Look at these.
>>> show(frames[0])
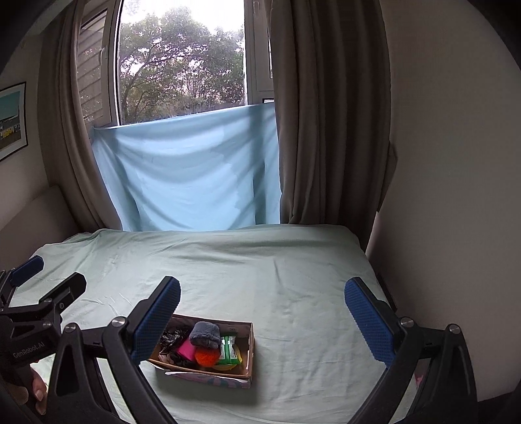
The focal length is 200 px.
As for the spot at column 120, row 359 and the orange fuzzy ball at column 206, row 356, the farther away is the orange fuzzy ball at column 206, row 356.
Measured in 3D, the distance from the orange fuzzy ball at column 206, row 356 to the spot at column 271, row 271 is 421 mm.
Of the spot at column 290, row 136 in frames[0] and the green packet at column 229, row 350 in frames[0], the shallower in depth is the green packet at column 229, row 350 in frames[0].
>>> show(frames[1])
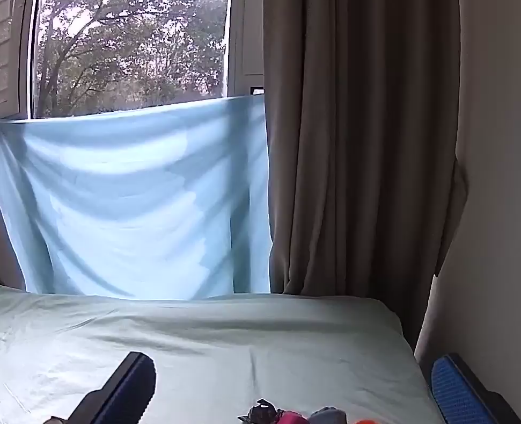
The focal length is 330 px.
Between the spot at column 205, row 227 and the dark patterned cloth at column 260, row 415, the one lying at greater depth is the spot at column 205, row 227.
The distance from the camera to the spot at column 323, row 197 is 862 mm.
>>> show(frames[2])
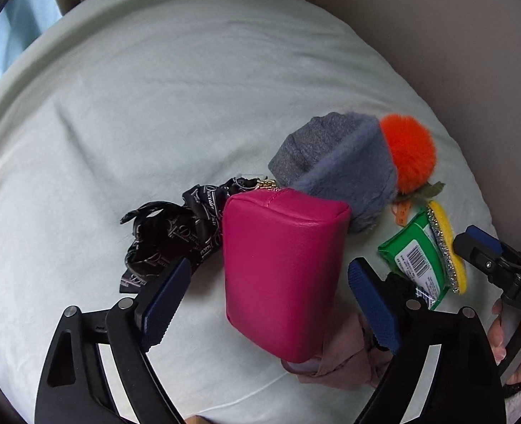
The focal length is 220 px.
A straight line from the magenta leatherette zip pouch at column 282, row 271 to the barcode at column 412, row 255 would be 134 mm long.
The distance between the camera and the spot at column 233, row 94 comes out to 174 mm.
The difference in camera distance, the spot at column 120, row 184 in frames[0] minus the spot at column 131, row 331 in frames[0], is 1031 mm.
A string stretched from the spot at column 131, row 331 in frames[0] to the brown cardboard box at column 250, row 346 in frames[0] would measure 463 mm.
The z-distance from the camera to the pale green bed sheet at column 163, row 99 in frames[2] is 162 mm.
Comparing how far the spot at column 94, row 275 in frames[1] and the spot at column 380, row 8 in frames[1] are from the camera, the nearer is the spot at column 380, row 8 in frames[1].
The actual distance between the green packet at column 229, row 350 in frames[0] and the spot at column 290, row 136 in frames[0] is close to 795 mm.
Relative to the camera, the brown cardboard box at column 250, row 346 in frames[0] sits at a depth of 441 mm.
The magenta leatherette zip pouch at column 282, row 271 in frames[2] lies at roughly 98 mm from the camera.
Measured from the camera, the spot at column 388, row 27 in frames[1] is 770 mm away.
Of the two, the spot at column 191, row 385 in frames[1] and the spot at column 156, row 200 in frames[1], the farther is the spot at column 156, row 200 in frames[1].
